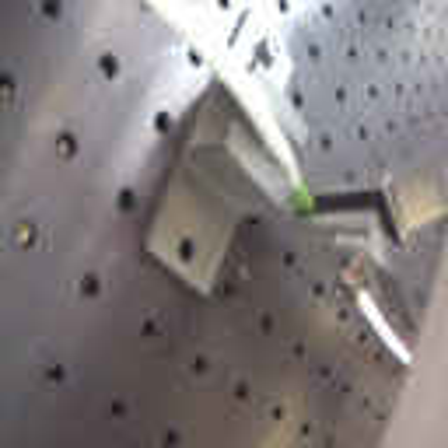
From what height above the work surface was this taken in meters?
0.119 meters
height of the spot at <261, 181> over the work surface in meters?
0.029 meters
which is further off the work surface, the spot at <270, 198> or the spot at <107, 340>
the spot at <270, 198>
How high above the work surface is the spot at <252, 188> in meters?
0.025 meters
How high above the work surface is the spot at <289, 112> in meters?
0.028 meters
